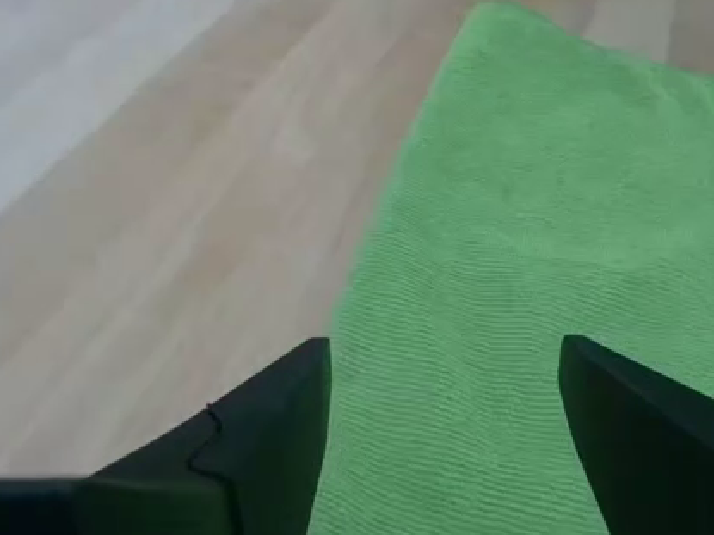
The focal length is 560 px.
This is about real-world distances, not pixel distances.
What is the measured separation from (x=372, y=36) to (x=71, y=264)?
0.189 m

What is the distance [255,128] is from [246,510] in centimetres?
21.3

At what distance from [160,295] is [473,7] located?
24.3cm

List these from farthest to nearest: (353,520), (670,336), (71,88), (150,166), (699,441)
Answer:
1. (71,88)
2. (150,166)
3. (670,336)
4. (353,520)
5. (699,441)

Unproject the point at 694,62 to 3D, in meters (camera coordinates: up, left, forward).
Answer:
(0.114, -0.187, 0.293)

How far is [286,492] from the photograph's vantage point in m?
0.077

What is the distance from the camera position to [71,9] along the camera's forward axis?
30.7 cm

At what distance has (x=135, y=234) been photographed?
0.711ft

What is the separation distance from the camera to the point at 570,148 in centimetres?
24.9

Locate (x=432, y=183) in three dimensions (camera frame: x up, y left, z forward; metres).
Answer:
(0.036, -0.032, 0.235)

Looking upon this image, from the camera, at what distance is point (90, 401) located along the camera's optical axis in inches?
6.99

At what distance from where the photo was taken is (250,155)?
0.799ft

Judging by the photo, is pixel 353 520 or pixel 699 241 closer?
pixel 353 520

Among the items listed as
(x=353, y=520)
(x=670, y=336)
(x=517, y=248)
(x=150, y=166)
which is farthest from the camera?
(x=150, y=166)

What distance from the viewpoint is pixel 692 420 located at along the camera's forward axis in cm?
6.7

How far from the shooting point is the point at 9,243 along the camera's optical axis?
21.4 cm

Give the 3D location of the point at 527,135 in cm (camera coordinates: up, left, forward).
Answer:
(6.2, -8.0, 25.4)

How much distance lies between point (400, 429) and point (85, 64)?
233 mm

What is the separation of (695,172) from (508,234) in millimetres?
101

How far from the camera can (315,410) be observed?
0.298 feet

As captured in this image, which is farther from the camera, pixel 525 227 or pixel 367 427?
pixel 525 227

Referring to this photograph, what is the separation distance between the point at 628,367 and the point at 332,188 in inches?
6.42

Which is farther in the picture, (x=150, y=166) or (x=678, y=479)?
(x=150, y=166)
